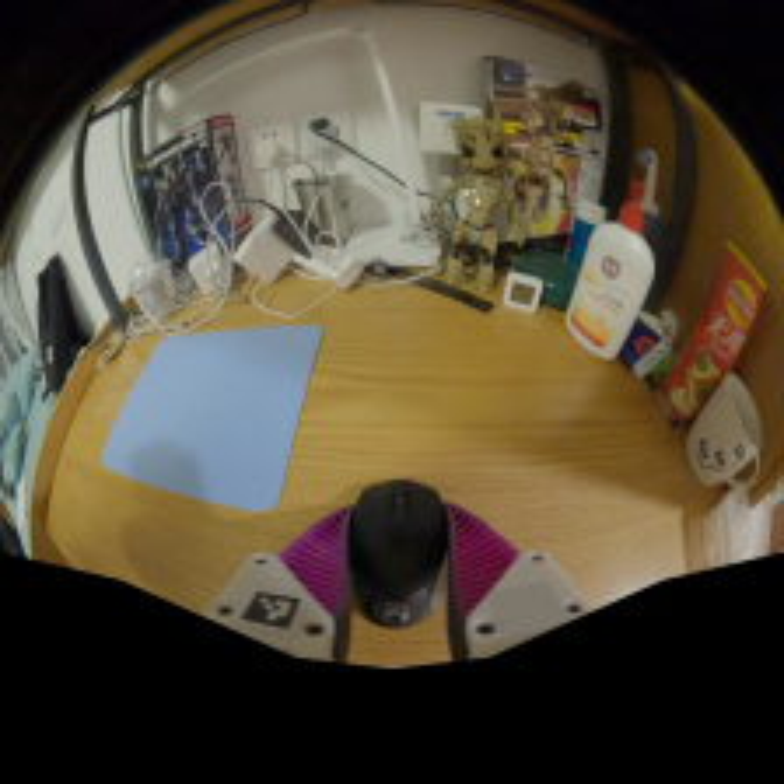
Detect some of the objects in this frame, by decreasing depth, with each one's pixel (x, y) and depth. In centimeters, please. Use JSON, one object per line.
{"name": "white power adapter", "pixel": [208, 267], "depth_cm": 39.0}
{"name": "white power adapter", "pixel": [260, 253], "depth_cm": 37.0}
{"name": "small white square clock", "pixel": [523, 292], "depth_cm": 32.9}
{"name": "blue bottle", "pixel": [589, 218], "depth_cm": 31.7}
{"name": "gold robot figurine", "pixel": [481, 141], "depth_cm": 26.5}
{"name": "blue mouse pad", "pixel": [211, 414], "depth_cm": 26.1}
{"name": "white pump bottle", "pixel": [617, 274], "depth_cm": 21.7}

